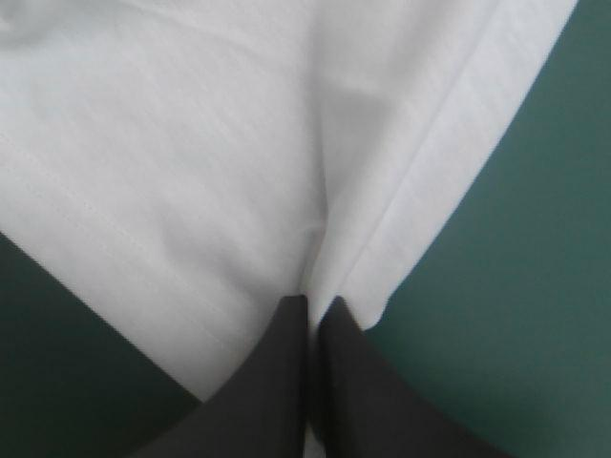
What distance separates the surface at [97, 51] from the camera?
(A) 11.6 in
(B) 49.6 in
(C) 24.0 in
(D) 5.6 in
(D) 5.6 in
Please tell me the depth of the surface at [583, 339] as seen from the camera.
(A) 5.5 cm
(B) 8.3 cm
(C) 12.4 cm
(C) 12.4 cm
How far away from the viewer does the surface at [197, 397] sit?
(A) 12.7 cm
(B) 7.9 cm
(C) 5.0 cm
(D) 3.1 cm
(A) 12.7 cm
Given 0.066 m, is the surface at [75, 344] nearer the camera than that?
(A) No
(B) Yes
(A) No
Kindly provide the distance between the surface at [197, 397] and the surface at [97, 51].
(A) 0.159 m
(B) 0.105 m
(B) 0.105 m
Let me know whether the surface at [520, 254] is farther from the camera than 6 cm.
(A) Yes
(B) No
(A) Yes
